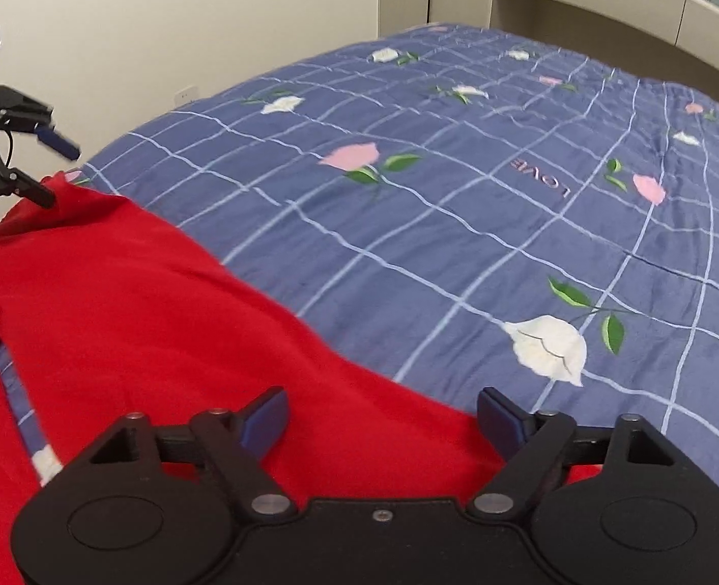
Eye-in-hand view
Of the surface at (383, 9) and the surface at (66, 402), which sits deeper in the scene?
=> surface at (383, 9)
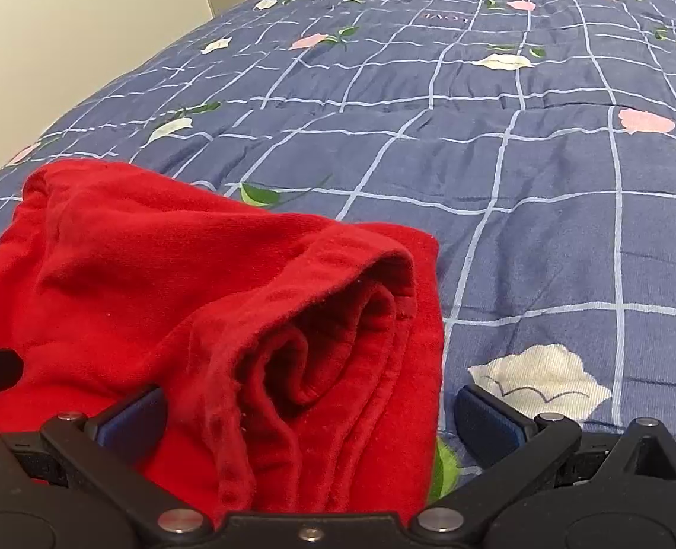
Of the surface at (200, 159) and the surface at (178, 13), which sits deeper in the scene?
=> surface at (178, 13)
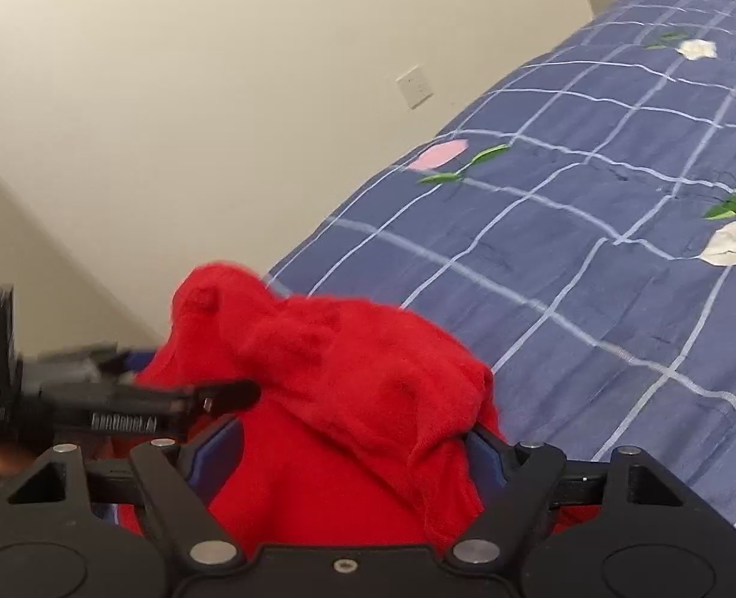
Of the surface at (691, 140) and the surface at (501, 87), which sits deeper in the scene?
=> surface at (501, 87)
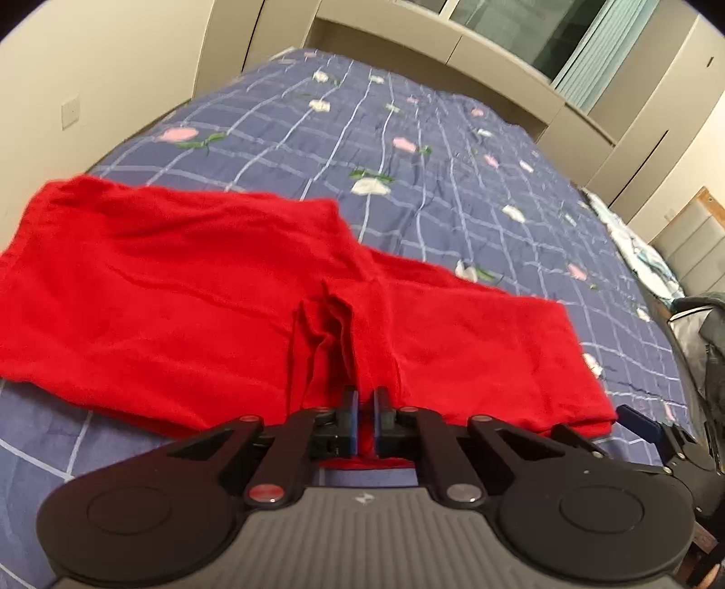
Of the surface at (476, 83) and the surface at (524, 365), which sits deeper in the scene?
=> surface at (476, 83)
